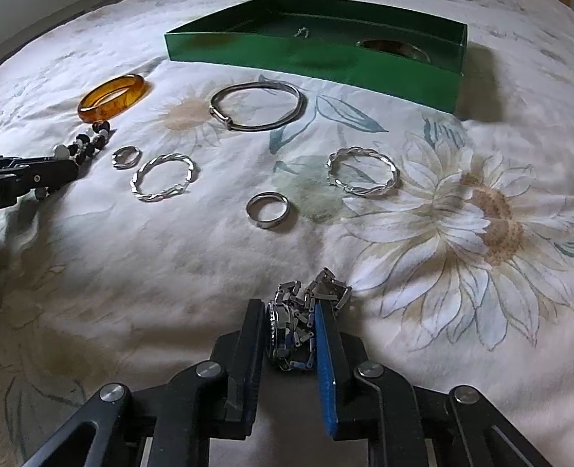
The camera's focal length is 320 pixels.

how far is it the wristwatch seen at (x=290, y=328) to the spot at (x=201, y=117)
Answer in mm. 169 mm.
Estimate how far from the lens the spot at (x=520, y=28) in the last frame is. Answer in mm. 458 mm.
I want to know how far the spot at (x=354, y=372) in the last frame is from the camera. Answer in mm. 76 mm.
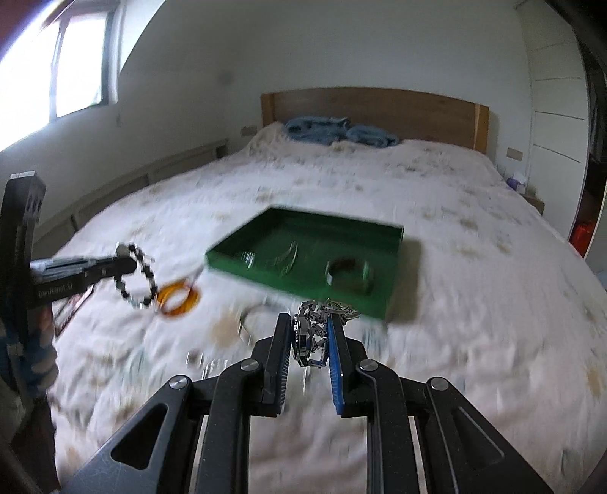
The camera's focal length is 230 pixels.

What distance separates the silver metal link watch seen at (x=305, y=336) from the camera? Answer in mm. 106 mm.
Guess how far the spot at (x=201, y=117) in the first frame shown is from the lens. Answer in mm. 212 mm.
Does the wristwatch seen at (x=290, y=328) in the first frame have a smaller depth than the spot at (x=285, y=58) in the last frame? Yes.
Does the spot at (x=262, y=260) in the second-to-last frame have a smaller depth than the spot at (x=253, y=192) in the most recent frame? Yes.
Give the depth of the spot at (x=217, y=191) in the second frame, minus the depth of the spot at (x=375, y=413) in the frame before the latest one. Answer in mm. 714 mm.
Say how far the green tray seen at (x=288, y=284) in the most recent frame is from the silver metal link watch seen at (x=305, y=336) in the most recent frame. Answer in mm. 212 mm.
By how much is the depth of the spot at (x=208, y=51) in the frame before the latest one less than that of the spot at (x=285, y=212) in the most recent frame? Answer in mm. 252 mm.
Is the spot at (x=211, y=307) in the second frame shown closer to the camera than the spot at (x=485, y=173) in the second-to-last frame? No.
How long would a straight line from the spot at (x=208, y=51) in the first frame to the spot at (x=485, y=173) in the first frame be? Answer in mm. 267 mm.
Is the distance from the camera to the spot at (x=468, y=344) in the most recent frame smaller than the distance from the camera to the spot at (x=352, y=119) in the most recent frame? Yes.
